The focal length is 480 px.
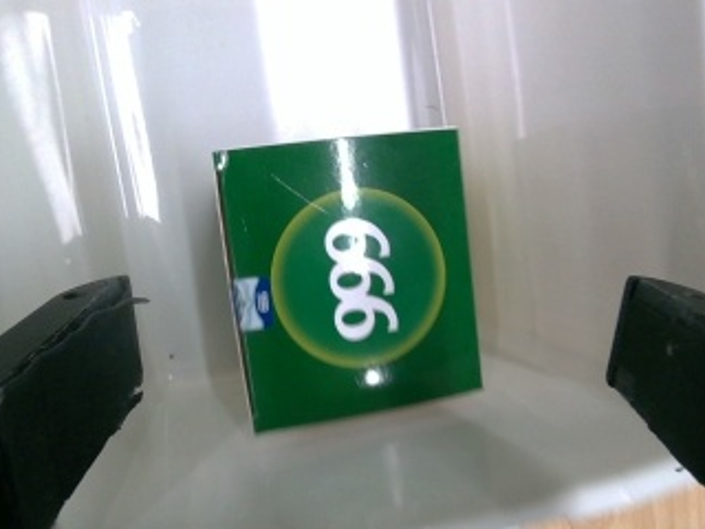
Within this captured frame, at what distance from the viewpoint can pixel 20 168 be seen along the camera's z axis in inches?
7.62

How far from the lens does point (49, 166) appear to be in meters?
0.196

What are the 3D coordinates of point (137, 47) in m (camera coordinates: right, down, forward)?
(-0.092, -0.092, 0.199)

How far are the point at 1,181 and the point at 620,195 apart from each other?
292 mm

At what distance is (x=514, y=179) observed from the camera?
24.0cm

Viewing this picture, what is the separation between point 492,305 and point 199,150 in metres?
0.158

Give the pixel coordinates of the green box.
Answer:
[353, 278]

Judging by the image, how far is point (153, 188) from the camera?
205mm

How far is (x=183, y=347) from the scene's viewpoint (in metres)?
0.213

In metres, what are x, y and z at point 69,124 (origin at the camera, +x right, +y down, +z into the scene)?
(-0.120, -0.059, 0.197)

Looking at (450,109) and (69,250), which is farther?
(450,109)

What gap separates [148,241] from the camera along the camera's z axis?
20.7cm

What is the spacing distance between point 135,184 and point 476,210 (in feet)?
0.521

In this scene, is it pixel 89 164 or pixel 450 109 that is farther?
pixel 450 109

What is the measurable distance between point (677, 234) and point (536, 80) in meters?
0.115

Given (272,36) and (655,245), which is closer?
(272,36)

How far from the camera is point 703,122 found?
261mm

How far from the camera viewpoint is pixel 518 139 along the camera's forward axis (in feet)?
0.786
